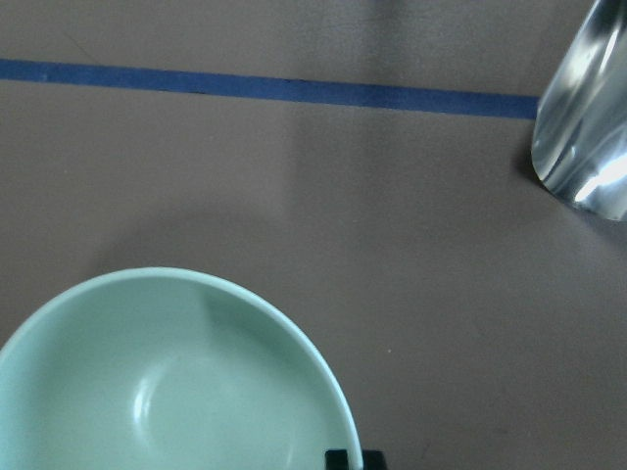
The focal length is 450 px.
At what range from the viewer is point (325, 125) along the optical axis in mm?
205

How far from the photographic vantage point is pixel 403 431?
197mm

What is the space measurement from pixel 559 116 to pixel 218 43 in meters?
0.152

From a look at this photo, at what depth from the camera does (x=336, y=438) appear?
7.21 inches

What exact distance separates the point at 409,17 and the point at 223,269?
14.1cm

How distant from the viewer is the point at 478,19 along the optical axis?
19.9 centimetres

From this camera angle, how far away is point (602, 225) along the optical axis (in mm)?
192

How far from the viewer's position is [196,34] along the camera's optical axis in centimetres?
21.2

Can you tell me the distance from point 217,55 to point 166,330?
126 mm

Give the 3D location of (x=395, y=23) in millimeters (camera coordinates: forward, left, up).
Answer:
(203, -36, 94)

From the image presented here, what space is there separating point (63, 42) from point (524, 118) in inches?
8.58

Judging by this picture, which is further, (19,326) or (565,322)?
(19,326)

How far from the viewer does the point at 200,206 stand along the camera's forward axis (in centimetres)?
20.9

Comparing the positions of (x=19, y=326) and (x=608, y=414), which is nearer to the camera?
(x=608, y=414)

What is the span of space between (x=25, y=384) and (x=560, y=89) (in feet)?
0.782

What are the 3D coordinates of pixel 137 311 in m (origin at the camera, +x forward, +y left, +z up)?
(0.181, 0.071, -0.031)

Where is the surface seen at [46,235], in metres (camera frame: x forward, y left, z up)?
(0.216, 0.128, -0.001)

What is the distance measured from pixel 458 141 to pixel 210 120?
113mm

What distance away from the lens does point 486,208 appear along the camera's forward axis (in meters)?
0.197

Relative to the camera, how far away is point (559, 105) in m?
0.182
